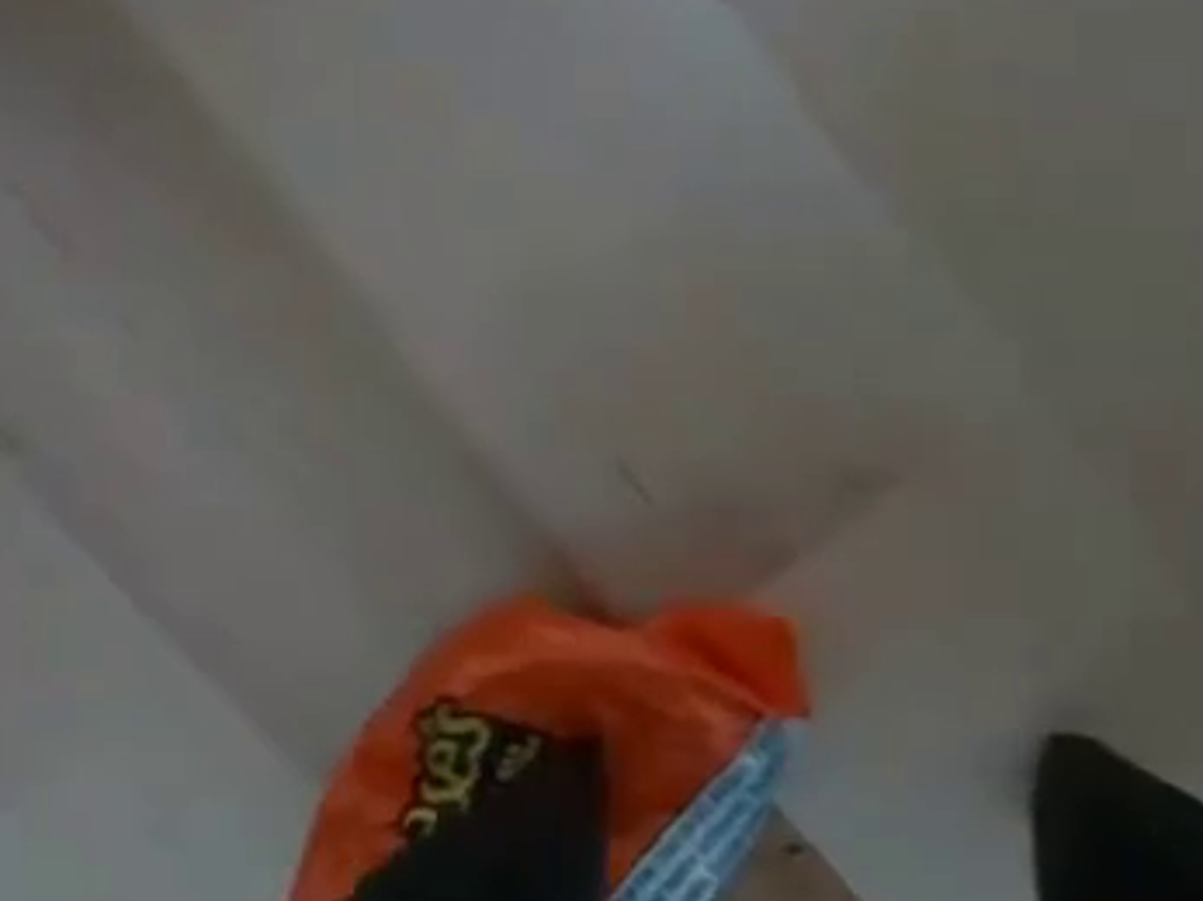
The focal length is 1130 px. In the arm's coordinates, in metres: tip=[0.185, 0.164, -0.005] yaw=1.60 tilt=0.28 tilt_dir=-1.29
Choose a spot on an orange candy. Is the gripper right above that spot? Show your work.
Orange candy: at (539, 684)
Going straight down, the gripper lands at: (809, 772)
Error right in the picture ≈ -0.023 m
Error up in the picture ≈ 0.012 m
Picture right, in the arm's axes = (cos(yaw), sin(yaw)) = (cos(1.60), sin(1.60)) = (-0.029, 1.000)
Picture up, in the arm's axes = (-sin(yaw), cos(yaw)) = (-1.000, -0.029)
Move = error right × picture right + error up × picture up = -0.023 × (-0.029, 1.000) + 0.012 × (-1.000, -0.029) = (-0.011, -0.023) m
Target = tip + move = (0.185, 0.164) + (-0.011, -0.023) = (0.174, 0.141) m
Distance to move = √((-0.011)² + (-0.023)²) = 0.025 m
Lined up (within 0.02 m)? 0.025 ≥ 0.02, so no
